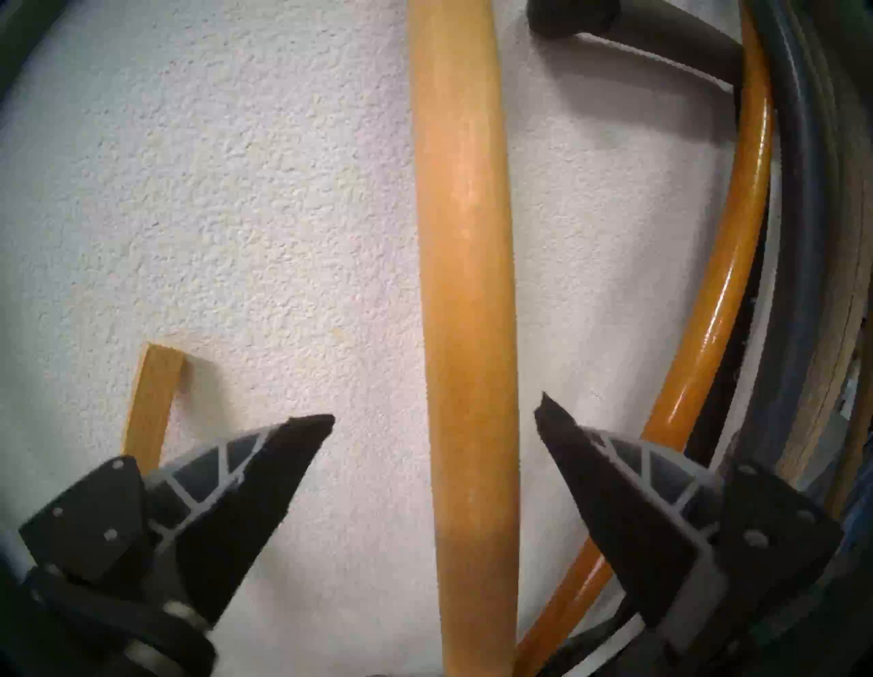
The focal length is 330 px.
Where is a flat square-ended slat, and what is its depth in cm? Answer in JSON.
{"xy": [465, 283], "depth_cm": 9.6}
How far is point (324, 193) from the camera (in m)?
0.163
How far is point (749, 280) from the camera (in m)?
0.186
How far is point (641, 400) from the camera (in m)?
0.283
